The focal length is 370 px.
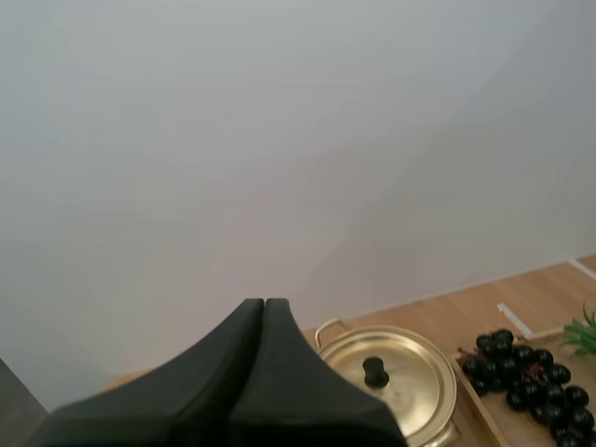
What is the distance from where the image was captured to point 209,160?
19.10 inches

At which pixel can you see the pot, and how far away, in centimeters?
(392, 384), 39.8 centimeters

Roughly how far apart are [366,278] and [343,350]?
0.155m

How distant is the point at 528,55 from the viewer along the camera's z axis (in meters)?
0.471

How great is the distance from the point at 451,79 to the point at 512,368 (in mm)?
361

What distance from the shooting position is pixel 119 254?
0.530 m

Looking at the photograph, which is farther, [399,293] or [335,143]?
[399,293]

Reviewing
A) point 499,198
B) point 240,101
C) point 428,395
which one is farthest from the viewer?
point 499,198

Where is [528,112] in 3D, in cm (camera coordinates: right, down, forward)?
(32.6, -15.6, 50.5)

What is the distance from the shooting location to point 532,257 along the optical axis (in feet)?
2.006

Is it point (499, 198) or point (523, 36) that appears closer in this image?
point (523, 36)

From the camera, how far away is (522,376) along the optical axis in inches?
16.19

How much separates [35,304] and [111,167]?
10.12 inches

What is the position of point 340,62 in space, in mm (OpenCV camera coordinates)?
(53, -200, 449)

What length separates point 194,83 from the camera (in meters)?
0.441

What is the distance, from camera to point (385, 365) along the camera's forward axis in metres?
0.423

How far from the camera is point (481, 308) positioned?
1.877 ft

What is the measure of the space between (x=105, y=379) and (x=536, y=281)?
0.743 meters
